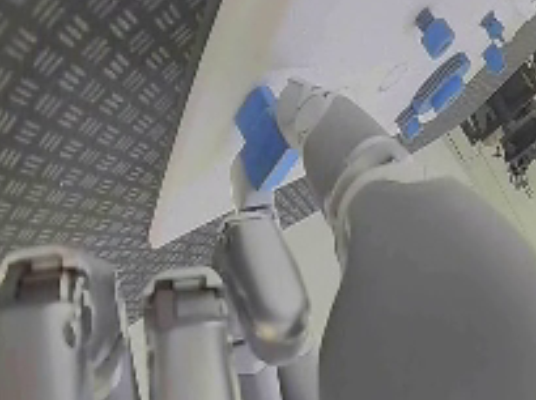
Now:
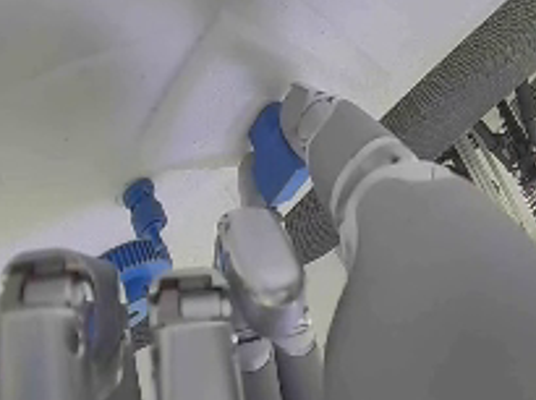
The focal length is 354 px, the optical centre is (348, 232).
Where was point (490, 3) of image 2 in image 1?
out of view
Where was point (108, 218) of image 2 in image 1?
[470, 32]
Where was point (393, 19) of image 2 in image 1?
out of view
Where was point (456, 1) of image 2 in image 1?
out of view
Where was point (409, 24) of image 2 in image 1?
out of view
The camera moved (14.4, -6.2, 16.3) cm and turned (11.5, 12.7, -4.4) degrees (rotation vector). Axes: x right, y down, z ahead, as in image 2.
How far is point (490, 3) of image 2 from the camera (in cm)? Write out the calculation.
Match in image 1: out of view, so can't triangulate
Estimated depth ≈ 18.3 cm
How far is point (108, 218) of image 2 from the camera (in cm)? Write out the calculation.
Match in image 1: (470, 32)
Lens distortion: too large to triangulate
Estimated depth ≈ 12.8 cm
